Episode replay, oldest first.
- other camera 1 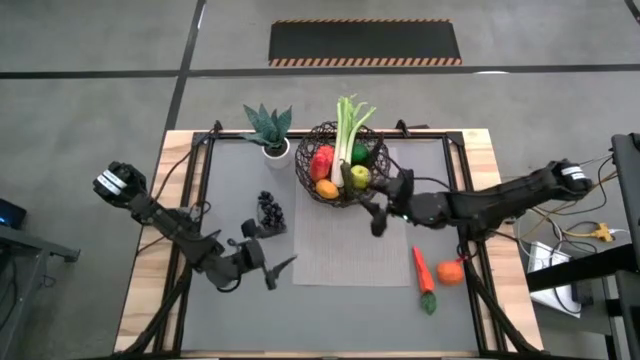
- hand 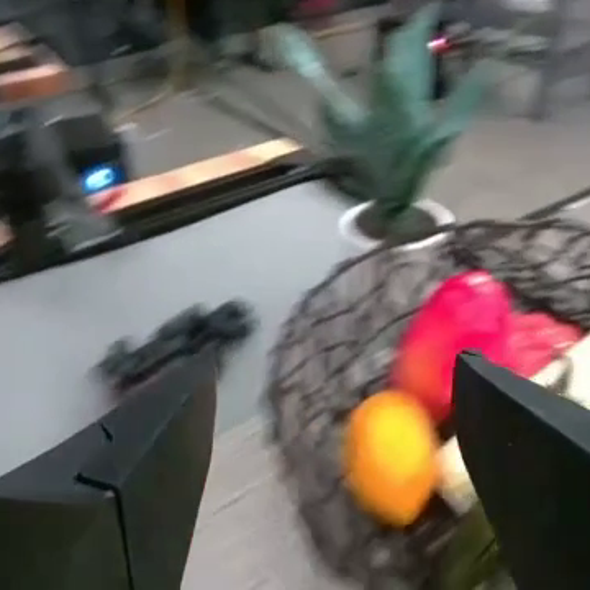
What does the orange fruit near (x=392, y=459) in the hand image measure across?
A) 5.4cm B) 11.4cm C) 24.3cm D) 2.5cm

A)

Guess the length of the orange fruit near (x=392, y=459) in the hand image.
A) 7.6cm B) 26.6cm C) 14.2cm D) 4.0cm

A)

